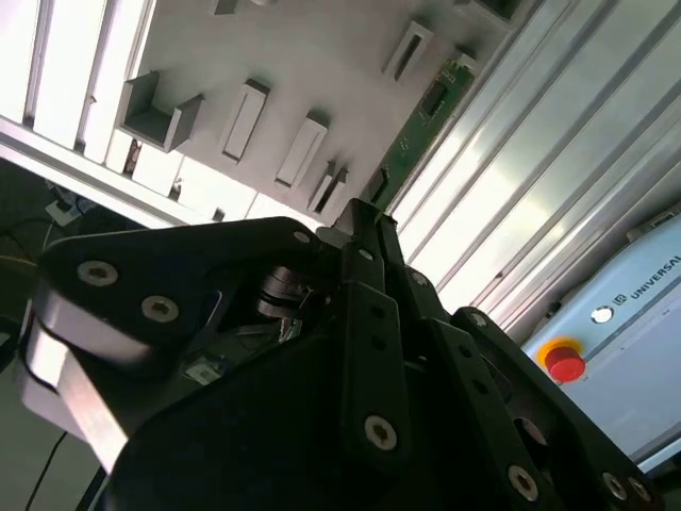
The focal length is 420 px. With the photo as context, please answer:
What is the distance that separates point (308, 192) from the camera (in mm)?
330

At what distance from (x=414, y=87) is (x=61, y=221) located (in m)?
1.359

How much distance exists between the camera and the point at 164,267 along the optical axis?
82 millimetres

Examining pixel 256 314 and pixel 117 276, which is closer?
pixel 117 276

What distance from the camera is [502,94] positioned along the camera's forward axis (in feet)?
0.965

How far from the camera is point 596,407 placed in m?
0.404

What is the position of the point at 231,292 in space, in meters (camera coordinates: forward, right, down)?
(0.098, -0.025, 0.009)

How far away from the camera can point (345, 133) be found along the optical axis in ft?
1.006

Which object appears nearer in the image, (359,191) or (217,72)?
(217,72)

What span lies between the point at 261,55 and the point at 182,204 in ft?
0.461

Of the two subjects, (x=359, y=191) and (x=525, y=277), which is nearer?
(x=359, y=191)

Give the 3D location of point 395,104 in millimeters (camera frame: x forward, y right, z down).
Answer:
(294, 39, -104)

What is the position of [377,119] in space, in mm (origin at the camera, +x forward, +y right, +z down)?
(300, 27, -95)

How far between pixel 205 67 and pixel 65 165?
6.04 inches

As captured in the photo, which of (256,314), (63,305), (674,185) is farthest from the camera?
(674,185)

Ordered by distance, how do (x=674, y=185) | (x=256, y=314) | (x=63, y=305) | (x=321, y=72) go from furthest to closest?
(x=674, y=185) → (x=321, y=72) → (x=256, y=314) → (x=63, y=305)

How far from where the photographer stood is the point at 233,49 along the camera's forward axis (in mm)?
281

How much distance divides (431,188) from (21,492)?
1.694 meters

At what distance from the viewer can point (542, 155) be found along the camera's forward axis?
31.5cm

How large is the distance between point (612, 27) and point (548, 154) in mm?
87

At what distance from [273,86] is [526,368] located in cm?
25.3

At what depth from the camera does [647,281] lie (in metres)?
0.321

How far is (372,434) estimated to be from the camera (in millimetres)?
63
